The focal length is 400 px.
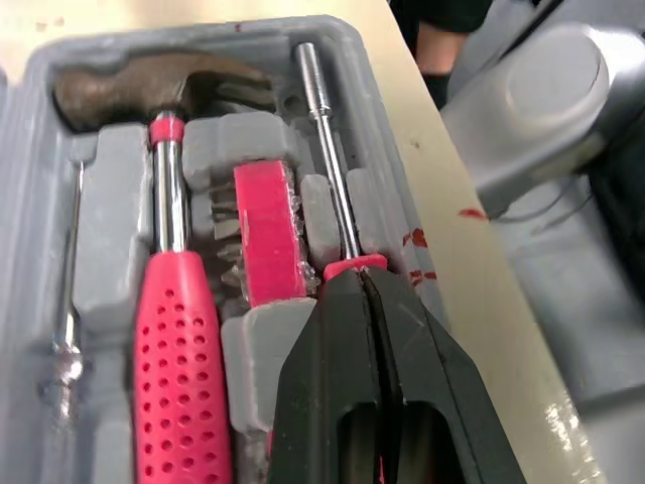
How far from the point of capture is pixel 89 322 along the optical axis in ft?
0.326

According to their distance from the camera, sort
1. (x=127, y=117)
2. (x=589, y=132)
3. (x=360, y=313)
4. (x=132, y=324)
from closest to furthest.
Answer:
(x=360, y=313), (x=132, y=324), (x=127, y=117), (x=589, y=132)

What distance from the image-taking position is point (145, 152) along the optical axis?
11.6 centimetres

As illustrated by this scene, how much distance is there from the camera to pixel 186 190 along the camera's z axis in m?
0.116

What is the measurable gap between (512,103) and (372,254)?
0.732 ft

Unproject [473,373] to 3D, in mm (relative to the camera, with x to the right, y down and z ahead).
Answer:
(24, 21, 63)

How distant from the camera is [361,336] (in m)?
0.068

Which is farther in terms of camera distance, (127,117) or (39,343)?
(127,117)

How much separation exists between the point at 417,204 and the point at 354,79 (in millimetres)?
46

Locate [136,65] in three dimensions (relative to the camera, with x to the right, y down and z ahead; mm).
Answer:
(-61, -56, 126)

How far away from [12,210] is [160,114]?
4.9 cm

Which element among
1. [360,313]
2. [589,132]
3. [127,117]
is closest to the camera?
[360,313]

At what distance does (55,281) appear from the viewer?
10.0 cm

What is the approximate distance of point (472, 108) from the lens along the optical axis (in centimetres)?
29.6

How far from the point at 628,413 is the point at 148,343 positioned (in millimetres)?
268

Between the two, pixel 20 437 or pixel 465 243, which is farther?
pixel 465 243

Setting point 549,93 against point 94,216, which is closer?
point 94,216

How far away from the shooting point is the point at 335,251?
109 mm

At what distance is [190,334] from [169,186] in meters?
0.044

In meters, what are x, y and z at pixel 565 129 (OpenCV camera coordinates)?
(0.152, -0.071, 0.250)

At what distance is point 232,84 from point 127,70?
0.109 ft

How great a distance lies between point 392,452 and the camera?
0.200 ft

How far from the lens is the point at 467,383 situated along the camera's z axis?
2.43 inches
